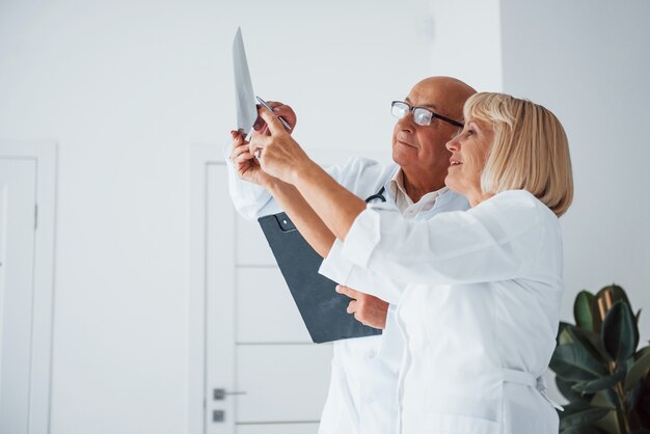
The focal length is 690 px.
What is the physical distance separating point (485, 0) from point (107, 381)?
239 cm

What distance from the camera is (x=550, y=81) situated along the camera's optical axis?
281 cm

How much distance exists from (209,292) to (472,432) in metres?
2.43

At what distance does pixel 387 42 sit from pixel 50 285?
209 cm

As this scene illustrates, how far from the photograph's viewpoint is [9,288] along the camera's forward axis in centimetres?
321

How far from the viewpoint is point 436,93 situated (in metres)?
1.70

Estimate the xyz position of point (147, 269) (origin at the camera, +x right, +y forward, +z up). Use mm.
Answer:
(-845, 3314, -250)

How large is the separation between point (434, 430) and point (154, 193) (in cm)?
255

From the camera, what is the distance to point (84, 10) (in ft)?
11.3

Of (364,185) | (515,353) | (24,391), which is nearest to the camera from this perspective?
(515,353)

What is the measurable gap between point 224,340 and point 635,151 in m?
2.01

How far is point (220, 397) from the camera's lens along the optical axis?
10.7 ft

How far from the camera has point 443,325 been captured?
108 cm

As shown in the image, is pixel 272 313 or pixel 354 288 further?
pixel 272 313

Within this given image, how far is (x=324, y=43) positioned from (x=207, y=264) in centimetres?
130

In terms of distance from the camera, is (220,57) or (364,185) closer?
(364,185)

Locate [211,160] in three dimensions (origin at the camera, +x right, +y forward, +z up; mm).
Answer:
(-559, 3414, 278)

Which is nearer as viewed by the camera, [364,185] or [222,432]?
[364,185]

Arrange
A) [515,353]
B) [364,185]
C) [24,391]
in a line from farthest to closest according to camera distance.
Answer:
[24,391], [364,185], [515,353]

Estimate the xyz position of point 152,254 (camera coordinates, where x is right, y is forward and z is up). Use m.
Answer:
(-0.83, 3.33, -0.18)

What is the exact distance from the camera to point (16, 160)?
3.29 meters

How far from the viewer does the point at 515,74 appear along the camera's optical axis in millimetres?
2764

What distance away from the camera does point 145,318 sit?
3277mm
